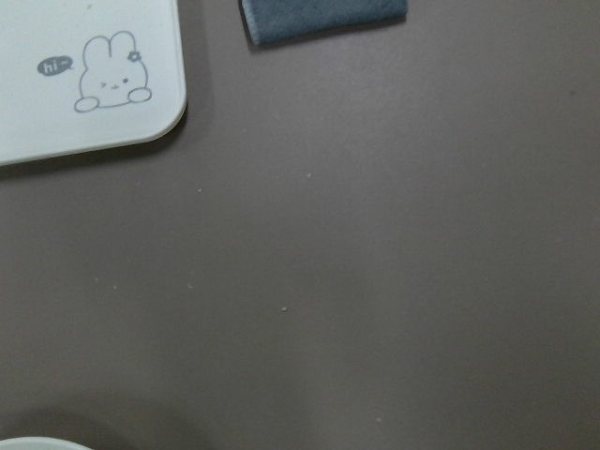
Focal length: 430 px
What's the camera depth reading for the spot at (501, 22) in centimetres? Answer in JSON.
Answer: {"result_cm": 32.9}
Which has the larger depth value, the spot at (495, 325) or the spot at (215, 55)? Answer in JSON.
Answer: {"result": "spot at (215, 55)"}
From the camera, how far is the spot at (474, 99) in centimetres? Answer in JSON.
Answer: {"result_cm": 31.8}
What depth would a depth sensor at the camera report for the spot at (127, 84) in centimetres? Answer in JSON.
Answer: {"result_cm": 32.8}
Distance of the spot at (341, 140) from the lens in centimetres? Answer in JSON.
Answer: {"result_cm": 31.8}
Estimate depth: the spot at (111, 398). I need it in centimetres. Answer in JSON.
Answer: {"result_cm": 29.1}
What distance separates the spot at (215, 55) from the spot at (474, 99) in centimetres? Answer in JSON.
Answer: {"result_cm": 19.9}
